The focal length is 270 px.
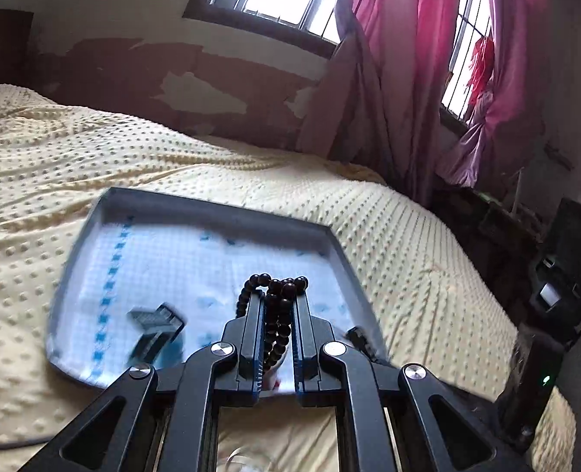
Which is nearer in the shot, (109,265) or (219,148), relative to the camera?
(109,265)

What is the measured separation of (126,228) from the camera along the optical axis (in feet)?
0.957

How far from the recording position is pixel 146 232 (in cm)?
30.2

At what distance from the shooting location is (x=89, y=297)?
207 millimetres

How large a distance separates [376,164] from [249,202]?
33.47 inches

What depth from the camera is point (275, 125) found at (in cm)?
104.2

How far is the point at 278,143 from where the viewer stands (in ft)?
3.547

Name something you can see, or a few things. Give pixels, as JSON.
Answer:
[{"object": "dark bead necklace", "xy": [273, 306]}]

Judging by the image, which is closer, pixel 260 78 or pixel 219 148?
pixel 219 148

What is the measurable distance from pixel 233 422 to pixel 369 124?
3.703 feet

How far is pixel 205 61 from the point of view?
0.857 metres

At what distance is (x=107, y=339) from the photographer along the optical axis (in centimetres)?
19.2

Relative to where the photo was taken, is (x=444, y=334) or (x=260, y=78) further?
(x=260, y=78)

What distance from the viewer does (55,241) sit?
225 mm

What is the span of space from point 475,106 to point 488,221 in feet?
2.235

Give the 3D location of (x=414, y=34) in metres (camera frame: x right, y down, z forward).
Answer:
(0.521, -0.810, 0.762)

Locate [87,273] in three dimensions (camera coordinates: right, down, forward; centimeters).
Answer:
(-21.9, 4.3, 22.4)

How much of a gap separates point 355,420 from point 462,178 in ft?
4.487
